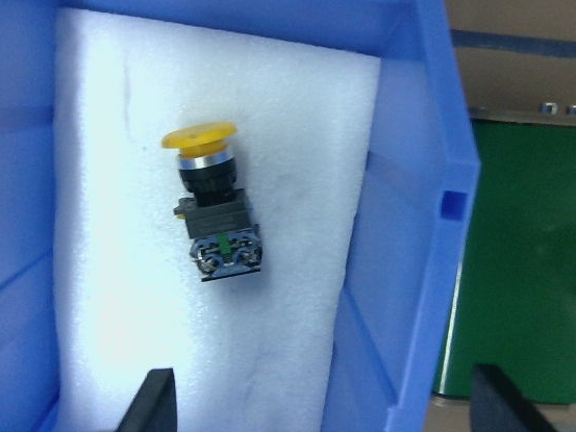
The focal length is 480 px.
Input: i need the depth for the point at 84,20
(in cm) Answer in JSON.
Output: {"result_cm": 24.9}
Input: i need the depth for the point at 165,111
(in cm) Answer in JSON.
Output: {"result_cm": 26.0}
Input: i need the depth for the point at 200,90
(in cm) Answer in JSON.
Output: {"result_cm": 25.8}
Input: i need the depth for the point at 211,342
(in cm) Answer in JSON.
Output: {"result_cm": 29.3}
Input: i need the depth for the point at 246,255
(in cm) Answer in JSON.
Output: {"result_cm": 25.1}
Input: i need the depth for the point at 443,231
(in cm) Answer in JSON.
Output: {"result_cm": 17.1}
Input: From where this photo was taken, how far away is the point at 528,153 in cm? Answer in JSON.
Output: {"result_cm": 23.4}
